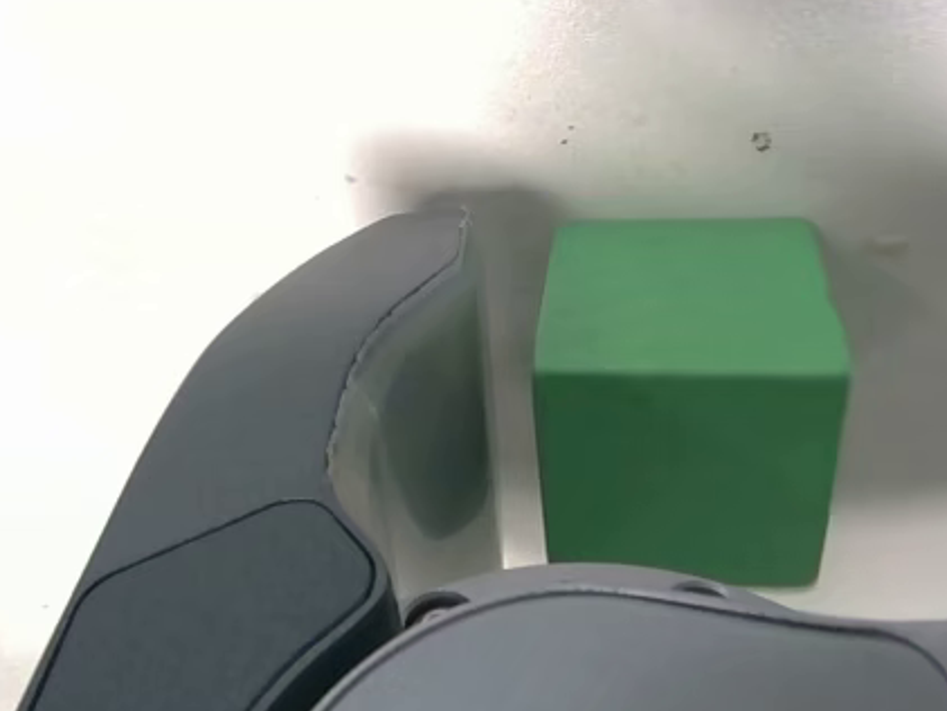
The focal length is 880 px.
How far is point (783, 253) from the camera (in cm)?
12.6
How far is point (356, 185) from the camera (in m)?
0.147
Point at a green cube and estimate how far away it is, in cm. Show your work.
Position in the image: (691, 397)
Endpoints: (535, 375), (843, 411)
Apparent size = √((843 - 535)² + (411 - 375)²) = 310 px
True size ≈ 3.7 cm
Distance from the camera = focal length × true size / apparent size = 880 × 3.7 / 310 = 10.5 cm
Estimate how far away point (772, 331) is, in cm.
11.0
